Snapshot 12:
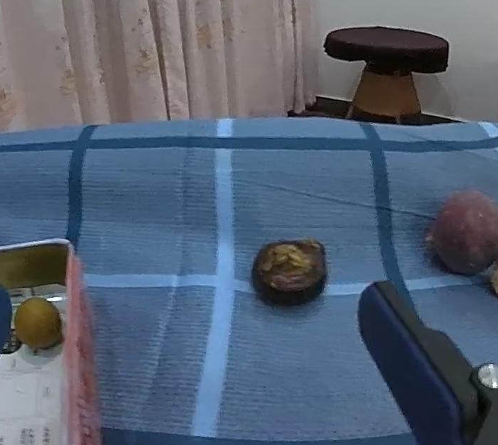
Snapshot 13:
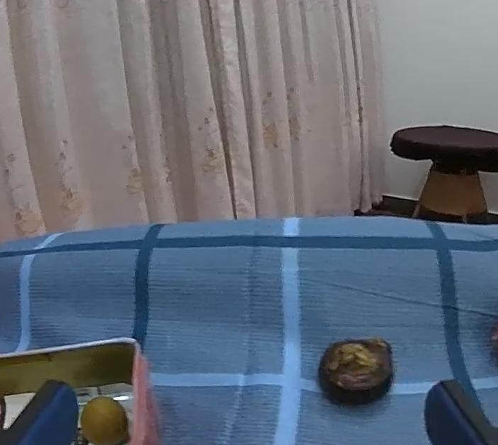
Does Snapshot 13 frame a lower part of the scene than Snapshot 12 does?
no
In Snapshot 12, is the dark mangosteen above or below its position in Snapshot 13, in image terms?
above
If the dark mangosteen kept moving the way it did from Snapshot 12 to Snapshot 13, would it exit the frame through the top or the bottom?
the bottom
